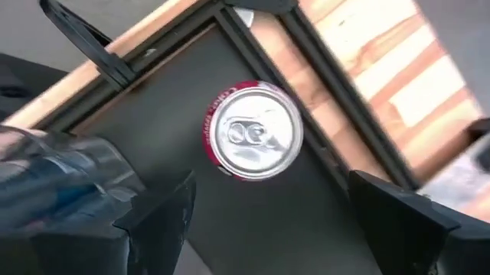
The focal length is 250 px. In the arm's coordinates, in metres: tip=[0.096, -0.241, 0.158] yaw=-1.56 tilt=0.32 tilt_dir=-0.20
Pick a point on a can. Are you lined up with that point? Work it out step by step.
Can: pixel (253, 127)
Where the gripper would land: (261, 168)
Error right in the image ~ -0.006 m
Error up in the image ~ 0.024 m
Image right, in the arm's axes = (cos(yaw), sin(yaw)) = (cos(-1.56), sin(-1.56)) = (0.011, -1.000)
Image up, in the arm's axes = (-sin(yaw), cos(yaw)) = (1.000, 0.011)
Move = error right * image right + error up * image up = -0.006 * (0.011, -1.000) + 0.024 * (1.000, 0.011) = (0.024, 0.006) m
Target = tip + move = (0.096, -0.241) + (0.024, 0.006) = (0.120, -0.235) m
Length of the move = sqrt(0.024**2 + 0.006**2) = 0.025 m
Lined up (within 0.02 m)? 0.025 >= 0.02, so no
